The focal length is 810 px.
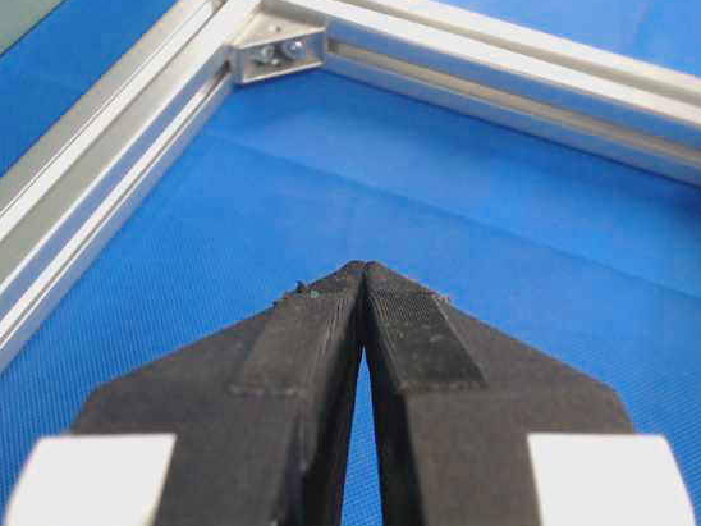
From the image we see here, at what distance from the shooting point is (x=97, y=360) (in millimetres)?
239

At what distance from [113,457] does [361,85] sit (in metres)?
0.274

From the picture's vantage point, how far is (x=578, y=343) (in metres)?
0.255

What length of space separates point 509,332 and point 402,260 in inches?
1.68

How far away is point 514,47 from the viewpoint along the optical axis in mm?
304

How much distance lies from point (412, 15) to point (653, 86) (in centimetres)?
9.3

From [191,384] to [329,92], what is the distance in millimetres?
254

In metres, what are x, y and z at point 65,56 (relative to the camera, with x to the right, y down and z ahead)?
(-0.115, -0.083, 0.328)

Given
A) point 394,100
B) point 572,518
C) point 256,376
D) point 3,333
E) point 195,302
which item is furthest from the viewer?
point 394,100

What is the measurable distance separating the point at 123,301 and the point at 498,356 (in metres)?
0.184

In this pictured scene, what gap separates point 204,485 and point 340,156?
0.793ft

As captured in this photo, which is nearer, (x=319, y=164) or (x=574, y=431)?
(x=574, y=431)

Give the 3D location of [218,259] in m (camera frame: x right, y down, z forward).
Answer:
(-0.043, -0.001, 0.266)

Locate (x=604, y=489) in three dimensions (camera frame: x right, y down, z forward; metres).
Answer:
(0.021, 0.018, 0.066)

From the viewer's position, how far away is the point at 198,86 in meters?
0.291

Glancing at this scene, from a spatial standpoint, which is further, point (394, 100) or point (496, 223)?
point (394, 100)

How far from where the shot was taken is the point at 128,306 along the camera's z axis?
0.252 meters

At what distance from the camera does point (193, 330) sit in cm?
24.8

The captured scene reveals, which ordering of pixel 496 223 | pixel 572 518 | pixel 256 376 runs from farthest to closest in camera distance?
pixel 496 223, pixel 256 376, pixel 572 518

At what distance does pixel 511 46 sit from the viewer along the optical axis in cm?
30.4

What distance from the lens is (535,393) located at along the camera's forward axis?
7.9cm

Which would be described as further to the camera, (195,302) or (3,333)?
(195,302)

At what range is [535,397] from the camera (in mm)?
78
